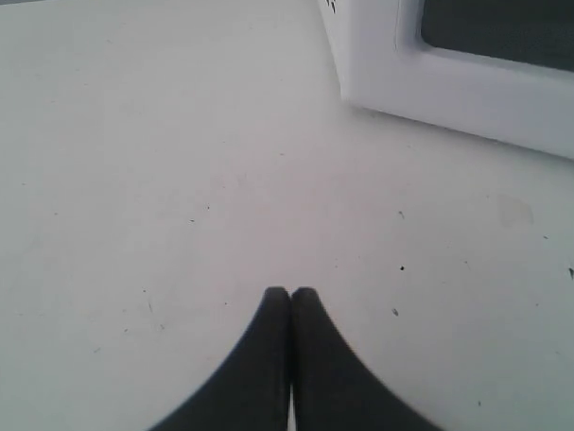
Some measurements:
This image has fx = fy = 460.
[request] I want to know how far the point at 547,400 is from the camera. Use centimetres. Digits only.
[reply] 23.2
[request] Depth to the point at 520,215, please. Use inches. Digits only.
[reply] 12.6
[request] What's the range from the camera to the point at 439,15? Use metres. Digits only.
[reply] 0.314
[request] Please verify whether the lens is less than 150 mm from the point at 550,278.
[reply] No
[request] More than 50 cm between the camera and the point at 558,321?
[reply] No
